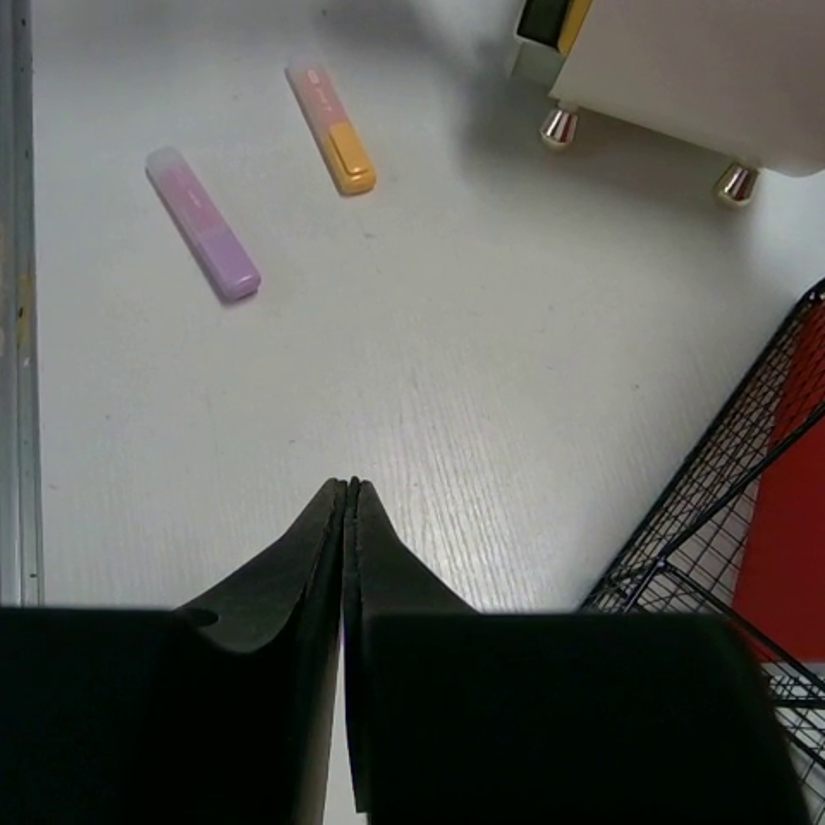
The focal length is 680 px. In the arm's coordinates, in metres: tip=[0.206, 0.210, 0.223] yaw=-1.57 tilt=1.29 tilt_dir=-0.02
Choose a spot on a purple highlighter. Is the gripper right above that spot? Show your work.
Purple highlighter: pixel (232, 274)
Where the gripper would land: (324, 616)
Gap right in the image ≈ -0.061 m
Gap up in the image ≈ 0.189 m
Image right, in the arm's axes = (cos(yaw), sin(yaw)) = (cos(-1.57), sin(-1.57)) = (0.001, -1.000)
Image up, in the arm's axes = (-sin(yaw), cos(yaw)) = (1.000, 0.001)
Move = gap right × image right + gap up × image up = -0.061 × (0.001, -1.000) + 0.189 × (1.000, 0.001) = (0.189, 0.061) m
Goal = tip + move = (0.206, 0.210) + (0.189, 0.061) = (0.395, 0.271) m
Length of the move = √(0.189² + 0.061²) = 0.199 m
Lined up (within 0.02 m)? 0.199 ≥ 0.02, so no
